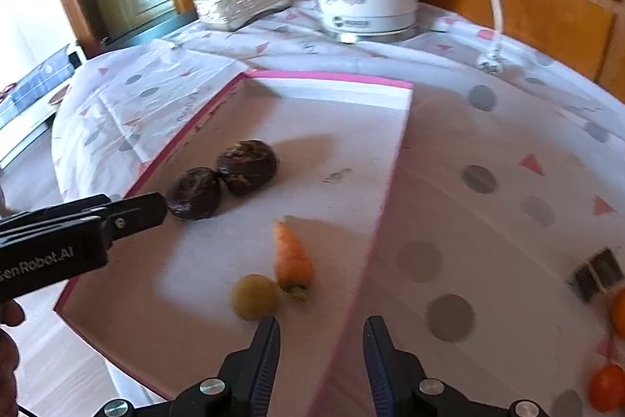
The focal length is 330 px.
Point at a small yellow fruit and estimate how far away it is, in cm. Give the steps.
Position in the image: (255, 292)
Endpoints: (230, 297), (276, 297)
Size in pixels = 276 - 230 = 46 px
Physical size: about 2.6 cm
Distance = focal length * physical size / size in pixels = 330 * 2.6 / 46 = 18.7 cm
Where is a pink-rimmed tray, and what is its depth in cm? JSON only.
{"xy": [156, 311], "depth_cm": 19.3}
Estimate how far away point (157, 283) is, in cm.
20.5
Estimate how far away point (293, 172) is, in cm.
25.2
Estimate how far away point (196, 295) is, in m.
0.197
